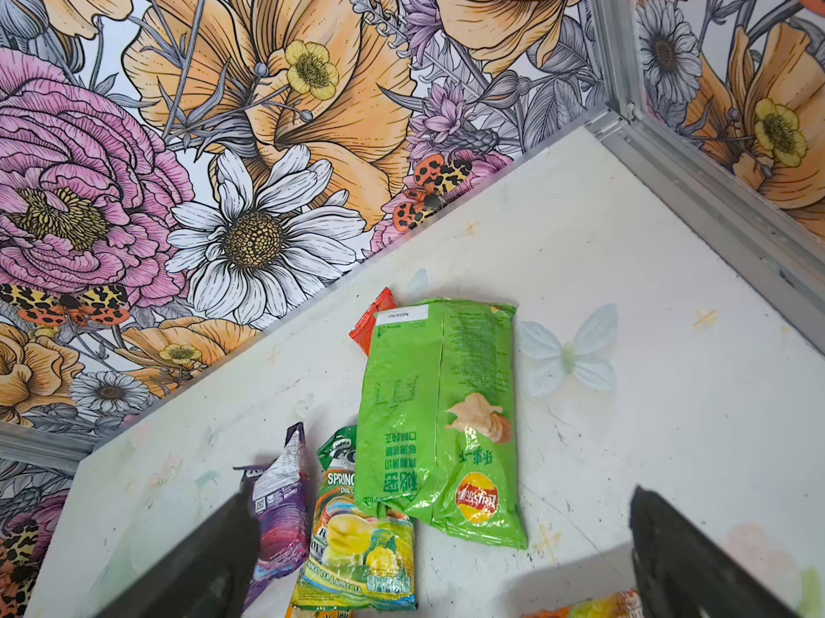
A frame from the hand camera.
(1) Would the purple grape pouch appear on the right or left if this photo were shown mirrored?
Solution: Right
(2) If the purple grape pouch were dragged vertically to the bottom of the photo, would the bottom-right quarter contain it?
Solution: No
